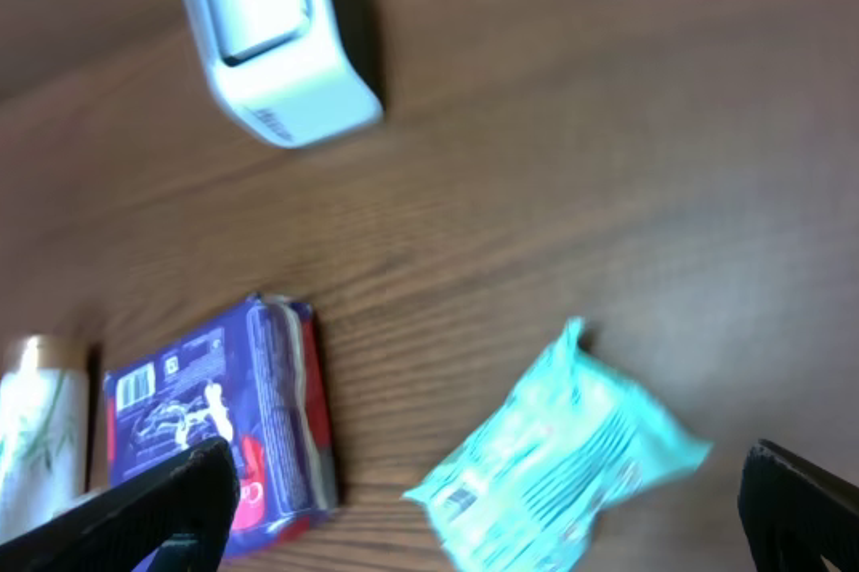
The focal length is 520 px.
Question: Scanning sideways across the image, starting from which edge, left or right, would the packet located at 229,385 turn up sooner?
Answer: Left.

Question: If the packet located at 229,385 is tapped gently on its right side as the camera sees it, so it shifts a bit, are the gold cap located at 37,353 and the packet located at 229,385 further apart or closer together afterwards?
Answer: Closer together.

